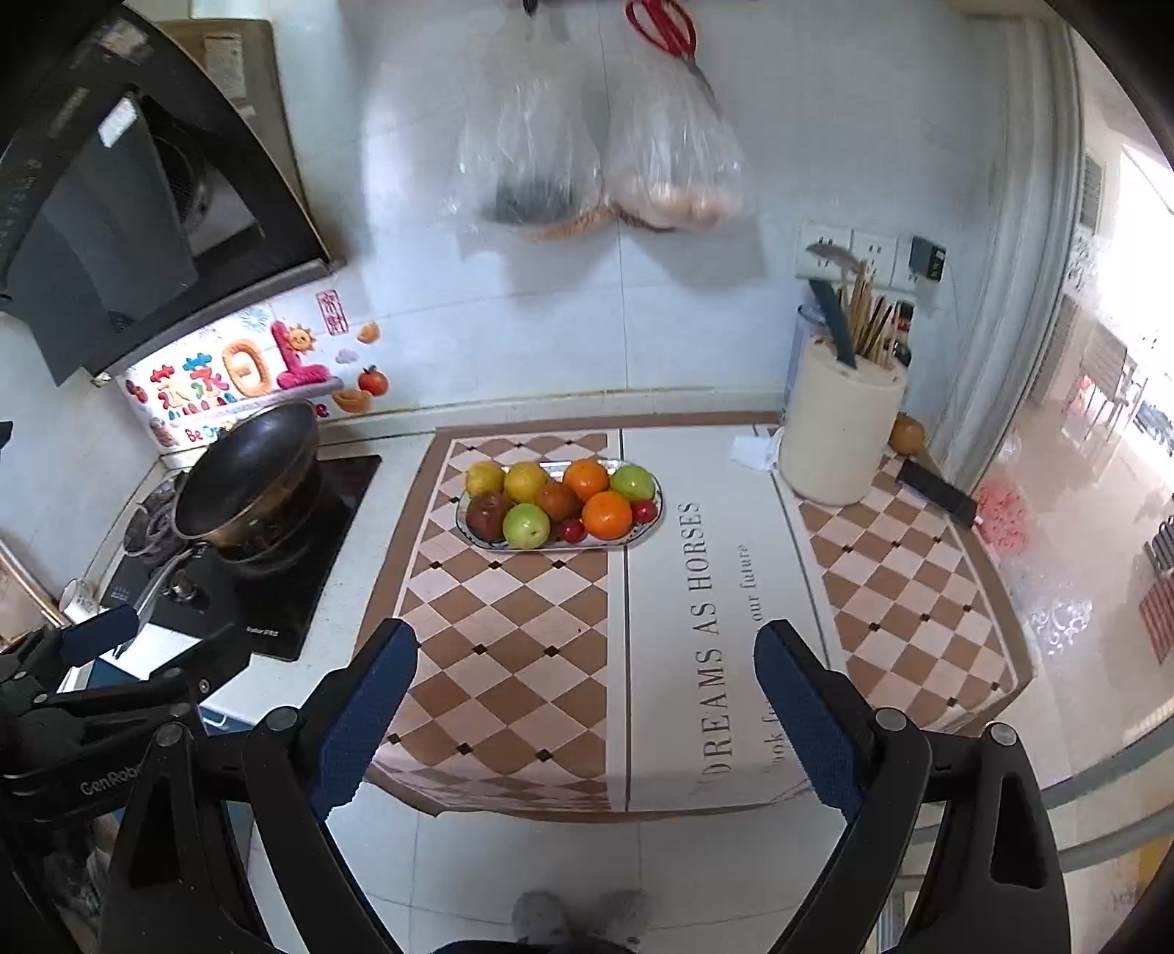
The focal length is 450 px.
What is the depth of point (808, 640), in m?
0.453
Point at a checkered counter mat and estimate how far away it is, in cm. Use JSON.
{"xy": [506, 660], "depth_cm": 47.7}
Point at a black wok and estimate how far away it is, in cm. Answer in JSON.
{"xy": [246, 470], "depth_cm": 64.4}
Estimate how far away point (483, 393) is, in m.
0.753
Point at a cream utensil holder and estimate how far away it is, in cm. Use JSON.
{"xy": [840, 433], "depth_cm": 50.5}
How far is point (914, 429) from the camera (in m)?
0.608
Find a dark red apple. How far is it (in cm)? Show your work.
Pixel: (489, 514)
Opposite edges: (481, 540), (490, 493)
Span in the image = sqrt((490 - 481)**2 + (540 - 493)**2) = 48 px
Physical span ~ 6.0 cm
Depth = focal length * physical span / span in the image = 450 * 6.0 / 48 = 56.2 cm
